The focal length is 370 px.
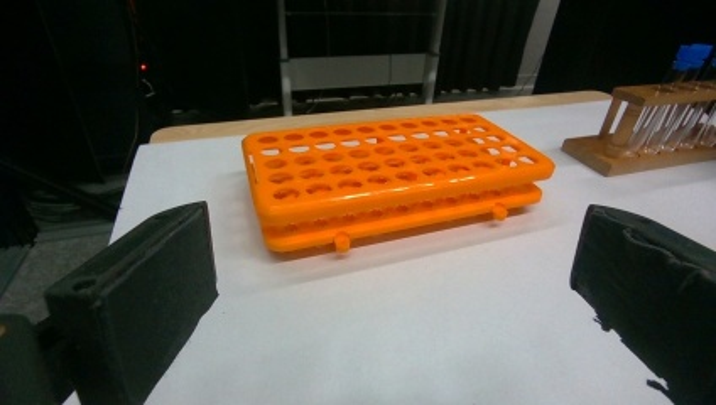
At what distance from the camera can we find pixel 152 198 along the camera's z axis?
323 mm

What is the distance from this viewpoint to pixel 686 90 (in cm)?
36.9

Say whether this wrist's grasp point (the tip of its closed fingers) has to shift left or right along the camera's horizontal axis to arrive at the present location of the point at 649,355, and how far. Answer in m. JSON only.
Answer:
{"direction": "right", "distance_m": 0.047}

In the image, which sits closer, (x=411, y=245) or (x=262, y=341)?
(x=262, y=341)

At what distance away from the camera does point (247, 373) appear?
0.193 metres

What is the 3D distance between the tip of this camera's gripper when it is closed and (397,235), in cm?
18.3

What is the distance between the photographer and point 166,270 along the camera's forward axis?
0.231 feet

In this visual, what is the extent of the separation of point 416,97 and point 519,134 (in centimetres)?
203.3

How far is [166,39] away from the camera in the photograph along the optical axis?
1.733 meters

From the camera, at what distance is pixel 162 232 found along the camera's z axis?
7.2 centimetres

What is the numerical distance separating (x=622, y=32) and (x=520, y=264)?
1350mm

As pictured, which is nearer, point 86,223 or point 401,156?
point 401,156

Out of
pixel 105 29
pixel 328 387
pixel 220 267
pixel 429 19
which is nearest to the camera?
pixel 328 387

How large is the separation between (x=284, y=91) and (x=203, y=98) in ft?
1.359

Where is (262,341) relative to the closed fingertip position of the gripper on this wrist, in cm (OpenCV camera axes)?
(-6.4, 7.2, 9.7)

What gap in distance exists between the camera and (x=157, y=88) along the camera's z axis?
5.923 ft

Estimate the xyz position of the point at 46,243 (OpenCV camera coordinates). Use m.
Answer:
(-1.025, 0.133, 1.196)

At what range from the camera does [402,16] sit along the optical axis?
6.833ft

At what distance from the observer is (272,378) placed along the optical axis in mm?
192

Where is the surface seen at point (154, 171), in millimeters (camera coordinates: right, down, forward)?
(-201, -32, 360)

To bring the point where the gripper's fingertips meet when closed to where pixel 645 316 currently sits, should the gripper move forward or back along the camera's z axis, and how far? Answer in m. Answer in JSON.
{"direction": "back", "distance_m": 0.043}

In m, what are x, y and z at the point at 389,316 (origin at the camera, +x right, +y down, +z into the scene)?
(0.019, 0.070, 0.228)

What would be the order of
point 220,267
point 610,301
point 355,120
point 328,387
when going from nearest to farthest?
point 610,301 → point 328,387 → point 220,267 → point 355,120

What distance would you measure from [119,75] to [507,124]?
1.249m

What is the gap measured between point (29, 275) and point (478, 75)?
2581mm

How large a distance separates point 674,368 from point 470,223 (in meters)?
0.249

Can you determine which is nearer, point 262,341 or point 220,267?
point 262,341
